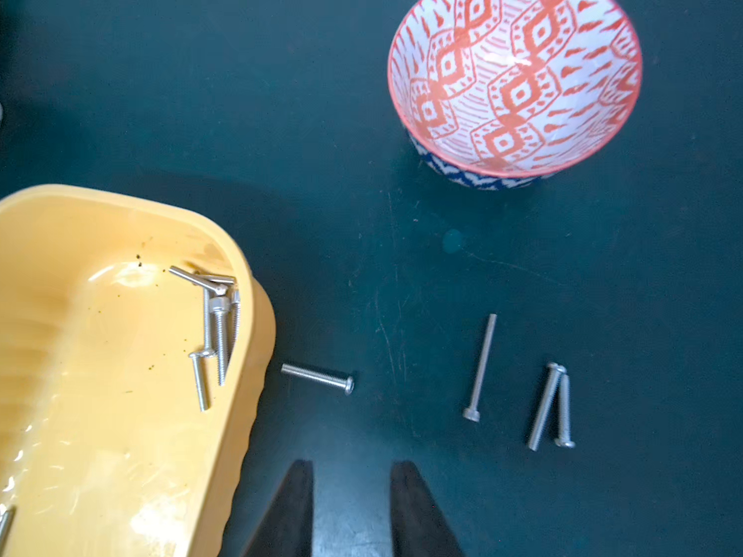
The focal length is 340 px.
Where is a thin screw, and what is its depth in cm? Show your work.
Location: (289, 369)
Endpoints: (284, 363), (353, 387)
Size in pixels = sqrt((353 - 284)**2 + (387 - 363)**2) = 73 px
Physical size ~ 4.3 cm
Distance = focal length * physical size / size in pixels = 340 * 4.3 / 73 = 20.0 cm
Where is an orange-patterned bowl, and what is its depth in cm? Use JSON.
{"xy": [515, 79], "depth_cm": 21.0}
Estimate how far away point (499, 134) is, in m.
0.212
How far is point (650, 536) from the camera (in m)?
0.162
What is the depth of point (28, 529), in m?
0.196
